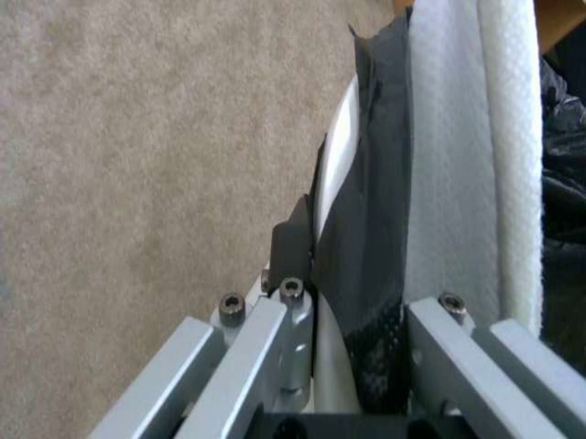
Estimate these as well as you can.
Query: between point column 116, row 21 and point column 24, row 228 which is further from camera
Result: point column 116, row 21
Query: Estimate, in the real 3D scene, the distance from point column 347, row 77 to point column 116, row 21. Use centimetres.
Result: 44.9
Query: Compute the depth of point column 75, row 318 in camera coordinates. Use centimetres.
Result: 33.4
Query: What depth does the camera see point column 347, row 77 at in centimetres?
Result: 66.9
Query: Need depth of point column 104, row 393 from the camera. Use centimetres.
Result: 32.7
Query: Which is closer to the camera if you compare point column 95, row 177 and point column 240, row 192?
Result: point column 95, row 177
